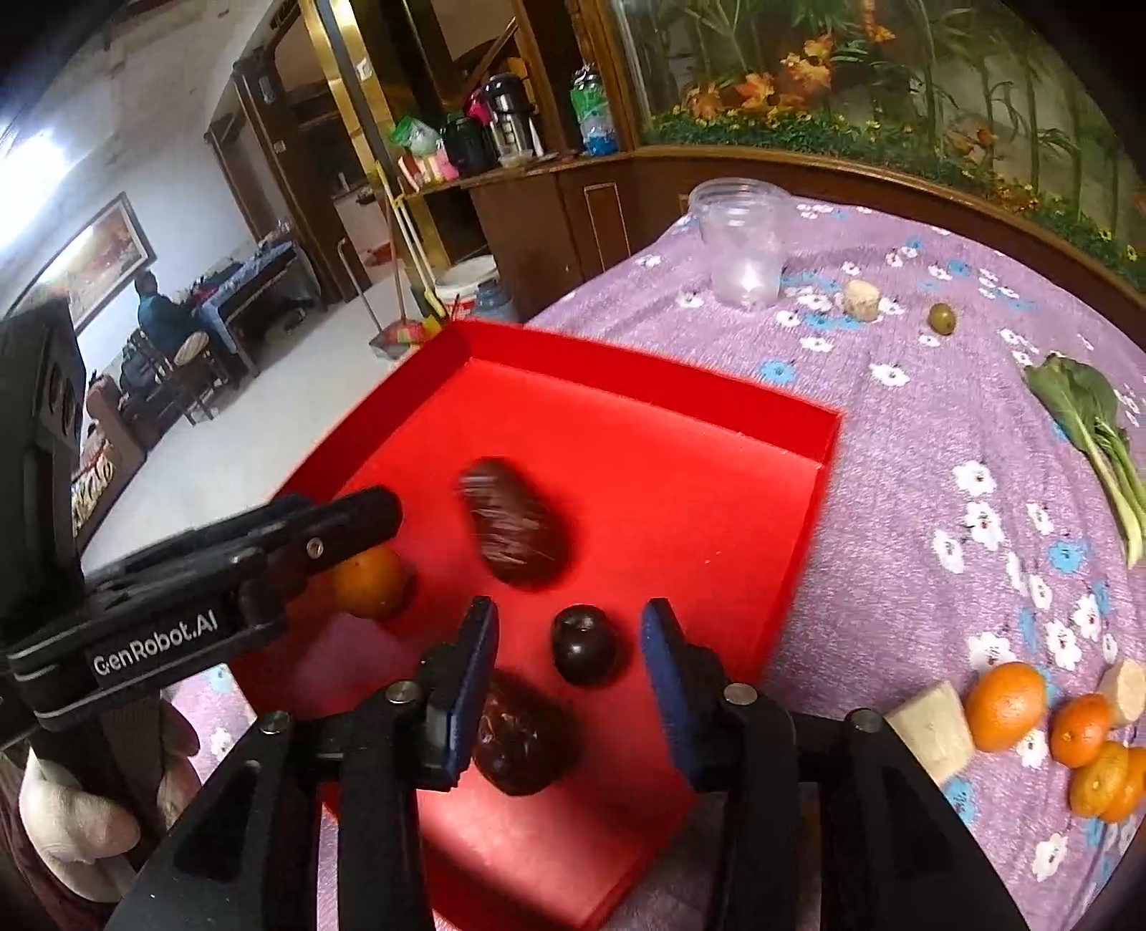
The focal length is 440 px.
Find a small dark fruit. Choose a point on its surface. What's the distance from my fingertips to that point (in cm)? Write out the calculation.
Where the fingertips would meet: at (570, 614), depth ≈ 12.9 cm
Small dark fruit: at (586, 644), depth ≈ 13.7 cm
Forward = object depth - fingertip depth = 13.7 - 12.9 = 0.8 cm
Right of the fingertips ≈ 0.5 cm
Down from the fingertips ≈ 1.2 cm
Total distance = sqrt(forward^2 + right^2 + down^2) = sqrt(0.8^2 + 0.5^2 + 1.2^2) = 1.5 cm
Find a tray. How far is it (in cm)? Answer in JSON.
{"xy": [686, 480], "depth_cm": 19.4}
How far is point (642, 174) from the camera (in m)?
1.067
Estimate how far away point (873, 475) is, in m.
0.175
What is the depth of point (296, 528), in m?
0.103
